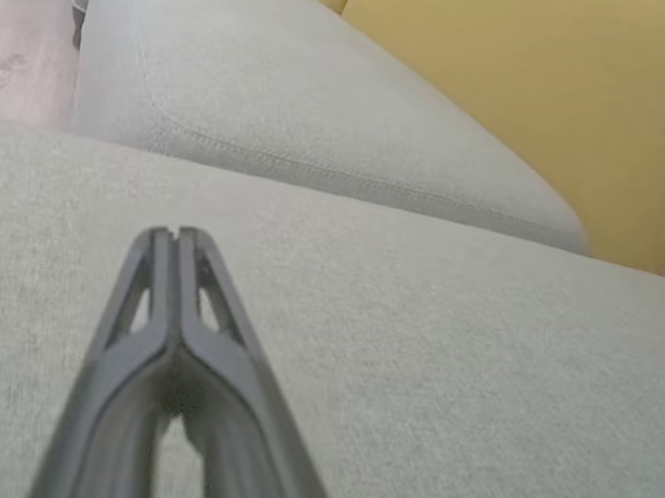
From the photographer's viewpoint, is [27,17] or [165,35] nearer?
[165,35]

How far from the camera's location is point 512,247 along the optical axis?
1.785 ft

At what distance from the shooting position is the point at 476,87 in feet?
3.743

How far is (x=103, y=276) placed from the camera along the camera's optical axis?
26.1 centimetres

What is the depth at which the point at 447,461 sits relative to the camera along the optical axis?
0.873 ft

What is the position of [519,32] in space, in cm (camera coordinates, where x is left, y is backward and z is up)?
(-28.4, -108.5, 34.0)

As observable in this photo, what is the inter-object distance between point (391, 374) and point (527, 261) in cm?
24.4

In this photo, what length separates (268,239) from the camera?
359 millimetres

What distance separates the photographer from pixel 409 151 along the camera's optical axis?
2.394 ft

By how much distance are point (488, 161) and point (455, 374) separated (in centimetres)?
54.0

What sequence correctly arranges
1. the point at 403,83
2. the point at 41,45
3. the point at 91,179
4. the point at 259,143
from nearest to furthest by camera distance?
the point at 91,179
the point at 259,143
the point at 403,83
the point at 41,45

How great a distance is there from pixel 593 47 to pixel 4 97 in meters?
1.042

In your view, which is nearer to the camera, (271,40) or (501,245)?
(501,245)

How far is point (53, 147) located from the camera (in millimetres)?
366

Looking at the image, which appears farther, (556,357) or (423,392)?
(556,357)

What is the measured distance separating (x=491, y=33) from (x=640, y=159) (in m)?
0.394

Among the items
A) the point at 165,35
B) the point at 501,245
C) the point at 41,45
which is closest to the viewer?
the point at 501,245

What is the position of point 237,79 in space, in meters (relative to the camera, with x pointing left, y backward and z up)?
(0.100, -0.688, 0.183)

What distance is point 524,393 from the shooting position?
0.331 metres

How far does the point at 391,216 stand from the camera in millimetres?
493

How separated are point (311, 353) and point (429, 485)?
0.066m

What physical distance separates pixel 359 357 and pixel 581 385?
0.127 meters

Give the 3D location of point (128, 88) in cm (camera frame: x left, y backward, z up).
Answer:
(21.4, -66.0, 17.2)
